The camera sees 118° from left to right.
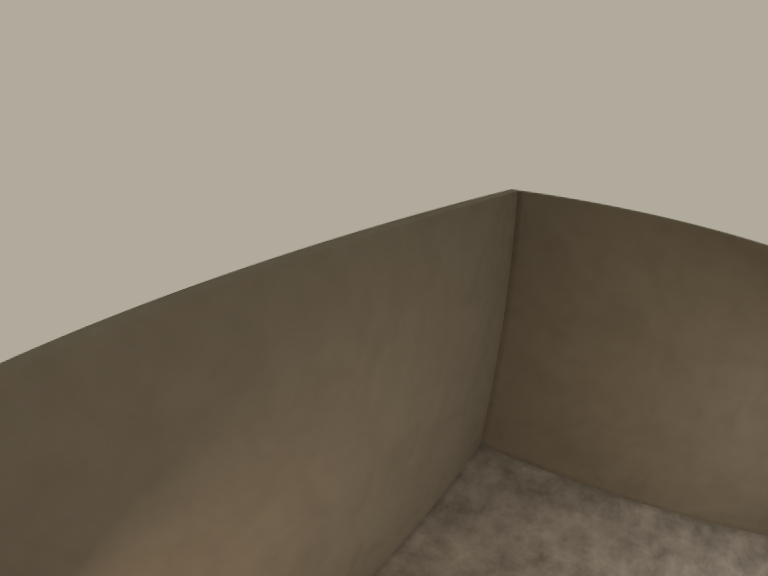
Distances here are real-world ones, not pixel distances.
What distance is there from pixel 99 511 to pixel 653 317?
3.308 m

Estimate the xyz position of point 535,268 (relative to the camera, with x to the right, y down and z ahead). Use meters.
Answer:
(1.227, -0.158, 2.847)

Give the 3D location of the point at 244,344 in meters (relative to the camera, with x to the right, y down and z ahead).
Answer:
(-0.413, 0.167, 1.043)

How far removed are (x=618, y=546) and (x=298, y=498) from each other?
3.008 meters

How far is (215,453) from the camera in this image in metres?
1.019

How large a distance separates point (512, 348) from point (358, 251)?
2.319m

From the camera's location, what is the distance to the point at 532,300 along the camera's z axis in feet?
9.666

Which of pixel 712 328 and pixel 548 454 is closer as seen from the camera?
pixel 712 328

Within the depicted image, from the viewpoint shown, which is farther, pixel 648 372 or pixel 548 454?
pixel 548 454

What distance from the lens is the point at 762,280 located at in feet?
5.493

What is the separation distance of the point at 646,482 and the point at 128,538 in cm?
395.8

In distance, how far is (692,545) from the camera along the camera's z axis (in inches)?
80.68

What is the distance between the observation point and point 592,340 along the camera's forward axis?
2.700 m

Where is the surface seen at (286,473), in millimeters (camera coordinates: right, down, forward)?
(-386, 734, 1316)

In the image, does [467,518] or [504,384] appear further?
[504,384]

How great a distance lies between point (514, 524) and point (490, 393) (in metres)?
1.323

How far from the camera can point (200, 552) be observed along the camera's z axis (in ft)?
3.304

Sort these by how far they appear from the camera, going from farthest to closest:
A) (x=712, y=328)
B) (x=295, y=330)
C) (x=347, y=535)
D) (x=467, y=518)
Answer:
(x=467, y=518)
(x=712, y=328)
(x=347, y=535)
(x=295, y=330)

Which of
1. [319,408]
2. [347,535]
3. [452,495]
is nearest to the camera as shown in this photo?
[319,408]

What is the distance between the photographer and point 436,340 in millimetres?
2114

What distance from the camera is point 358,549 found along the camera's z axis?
203.3 centimetres

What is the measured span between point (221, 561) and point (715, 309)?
3.336m

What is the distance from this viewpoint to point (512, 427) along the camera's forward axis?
344.6 centimetres
